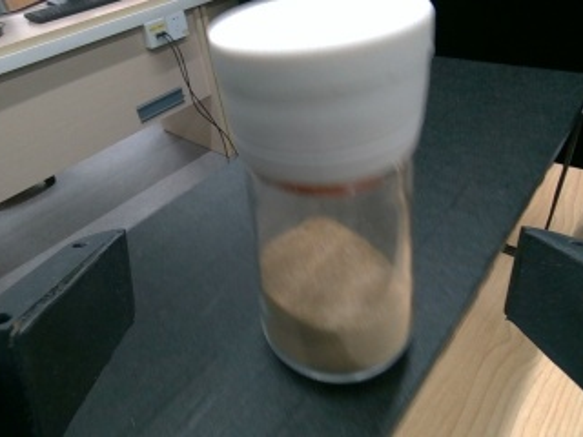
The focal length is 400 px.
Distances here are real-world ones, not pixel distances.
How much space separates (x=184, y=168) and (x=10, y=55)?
92.6cm

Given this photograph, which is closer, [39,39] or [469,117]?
[469,117]

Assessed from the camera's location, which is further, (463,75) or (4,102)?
(4,102)

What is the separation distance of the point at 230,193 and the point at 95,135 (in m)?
1.329

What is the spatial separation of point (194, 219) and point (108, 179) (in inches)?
74.62

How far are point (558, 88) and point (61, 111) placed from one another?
138.2cm

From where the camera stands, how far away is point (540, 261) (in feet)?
0.284

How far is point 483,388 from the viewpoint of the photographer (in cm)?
33.2

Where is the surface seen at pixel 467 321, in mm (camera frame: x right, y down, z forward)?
(166, 98, 380)

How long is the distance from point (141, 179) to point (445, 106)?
1.804 m

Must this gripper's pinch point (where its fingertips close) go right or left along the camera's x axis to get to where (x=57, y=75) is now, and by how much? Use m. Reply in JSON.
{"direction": "left", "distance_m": 0.749}

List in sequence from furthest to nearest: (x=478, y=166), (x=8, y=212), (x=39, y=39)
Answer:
(x=8, y=212) → (x=39, y=39) → (x=478, y=166)

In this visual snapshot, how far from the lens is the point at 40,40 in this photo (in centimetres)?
113.8

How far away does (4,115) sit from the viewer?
3.786ft

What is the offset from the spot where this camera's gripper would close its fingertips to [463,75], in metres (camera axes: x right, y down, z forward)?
(0.150, -0.137, 0.248)

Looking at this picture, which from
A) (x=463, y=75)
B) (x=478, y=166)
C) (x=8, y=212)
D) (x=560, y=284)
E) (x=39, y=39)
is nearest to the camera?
(x=560, y=284)

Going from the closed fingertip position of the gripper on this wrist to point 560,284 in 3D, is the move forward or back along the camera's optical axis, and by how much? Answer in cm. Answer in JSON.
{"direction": "back", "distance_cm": 3.2}

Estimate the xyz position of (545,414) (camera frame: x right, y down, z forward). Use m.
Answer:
(0.198, 0.153, 0.314)

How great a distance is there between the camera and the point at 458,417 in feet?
1.040

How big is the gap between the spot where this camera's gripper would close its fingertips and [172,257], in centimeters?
13.5

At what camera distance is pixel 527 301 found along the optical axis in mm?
91

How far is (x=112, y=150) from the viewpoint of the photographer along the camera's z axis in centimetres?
214.8

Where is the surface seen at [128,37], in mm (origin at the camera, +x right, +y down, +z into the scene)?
(-564, -626, 1337)

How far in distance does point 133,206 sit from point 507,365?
5.457 feet

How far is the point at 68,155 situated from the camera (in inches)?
52.73

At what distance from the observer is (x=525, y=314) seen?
9.2 cm
